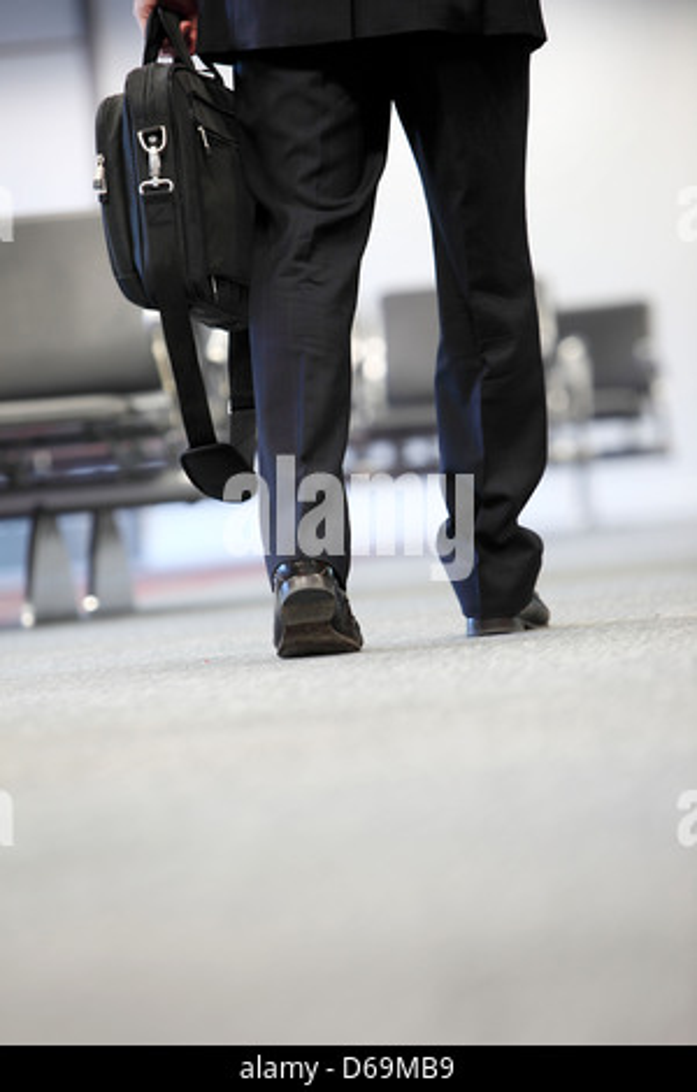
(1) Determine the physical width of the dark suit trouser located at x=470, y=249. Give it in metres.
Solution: 0.381 metres
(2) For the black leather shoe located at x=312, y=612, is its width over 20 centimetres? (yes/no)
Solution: No
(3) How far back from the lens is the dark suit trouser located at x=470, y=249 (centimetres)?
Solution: 374.9 centimetres
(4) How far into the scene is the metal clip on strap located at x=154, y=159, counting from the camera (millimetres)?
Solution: 3559 millimetres
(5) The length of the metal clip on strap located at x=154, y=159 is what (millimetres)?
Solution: 83 millimetres
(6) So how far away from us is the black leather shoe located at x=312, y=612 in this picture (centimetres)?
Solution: 351.7 centimetres
